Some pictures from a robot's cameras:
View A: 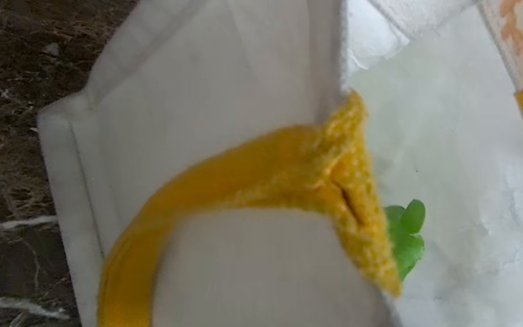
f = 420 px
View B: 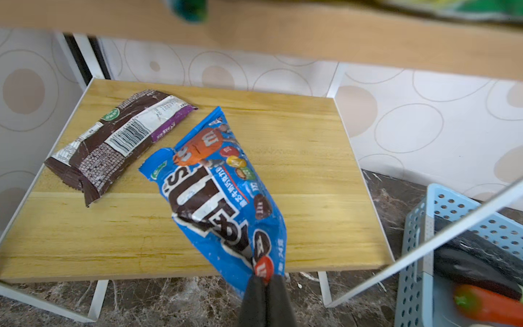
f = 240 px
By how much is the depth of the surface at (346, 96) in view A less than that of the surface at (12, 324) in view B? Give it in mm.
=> 188 millimeters
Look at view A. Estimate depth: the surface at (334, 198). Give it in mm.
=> 80 millimeters
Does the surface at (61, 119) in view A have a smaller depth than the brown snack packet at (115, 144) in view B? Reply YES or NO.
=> NO
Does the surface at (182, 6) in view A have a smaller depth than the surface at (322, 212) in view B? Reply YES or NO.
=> YES
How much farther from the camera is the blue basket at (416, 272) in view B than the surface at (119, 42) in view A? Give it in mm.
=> 108 millimeters
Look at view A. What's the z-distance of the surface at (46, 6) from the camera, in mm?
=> 314 millimeters
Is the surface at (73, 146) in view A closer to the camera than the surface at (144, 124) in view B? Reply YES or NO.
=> NO
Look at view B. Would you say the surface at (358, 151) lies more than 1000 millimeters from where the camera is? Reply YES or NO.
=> NO
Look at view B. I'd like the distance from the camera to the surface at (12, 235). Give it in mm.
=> 173 millimeters
